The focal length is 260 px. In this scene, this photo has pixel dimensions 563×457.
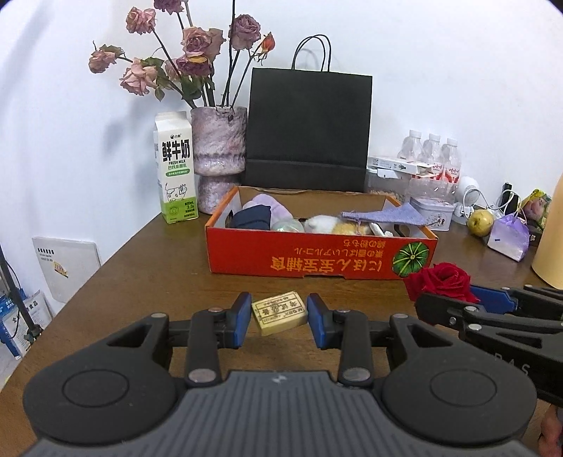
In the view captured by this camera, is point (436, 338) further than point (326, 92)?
No

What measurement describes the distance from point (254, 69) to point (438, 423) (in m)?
0.577

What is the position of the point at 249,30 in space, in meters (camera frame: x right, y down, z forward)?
(-0.053, -0.358, 0.356)

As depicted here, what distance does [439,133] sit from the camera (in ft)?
1.923

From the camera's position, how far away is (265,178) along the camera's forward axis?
21.44 inches

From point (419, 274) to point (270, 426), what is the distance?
0.561 ft

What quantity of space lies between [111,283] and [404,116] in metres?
0.731

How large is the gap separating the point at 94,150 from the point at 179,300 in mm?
645

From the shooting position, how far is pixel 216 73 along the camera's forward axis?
553 mm

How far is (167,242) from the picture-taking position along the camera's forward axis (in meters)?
0.449

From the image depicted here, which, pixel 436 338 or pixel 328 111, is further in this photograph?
pixel 328 111

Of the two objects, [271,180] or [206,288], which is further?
[271,180]

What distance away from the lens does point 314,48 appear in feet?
1.711

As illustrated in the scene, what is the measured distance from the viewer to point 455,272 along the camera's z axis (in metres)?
0.161

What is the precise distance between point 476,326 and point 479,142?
0.762 metres

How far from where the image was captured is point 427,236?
355 millimetres

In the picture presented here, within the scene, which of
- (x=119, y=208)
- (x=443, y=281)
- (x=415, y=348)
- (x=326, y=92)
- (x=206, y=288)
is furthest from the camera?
(x=119, y=208)

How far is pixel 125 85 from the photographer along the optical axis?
0.362m

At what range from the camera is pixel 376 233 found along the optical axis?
0.374 metres

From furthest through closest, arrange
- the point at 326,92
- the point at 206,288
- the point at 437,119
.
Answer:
the point at 437,119
the point at 326,92
the point at 206,288

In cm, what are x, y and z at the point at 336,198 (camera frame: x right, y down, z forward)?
(11.9, -7.6, 54.0)

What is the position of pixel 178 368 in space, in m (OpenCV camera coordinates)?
(-0.094, 0.124, 0.208)

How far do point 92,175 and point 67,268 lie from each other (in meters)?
0.433
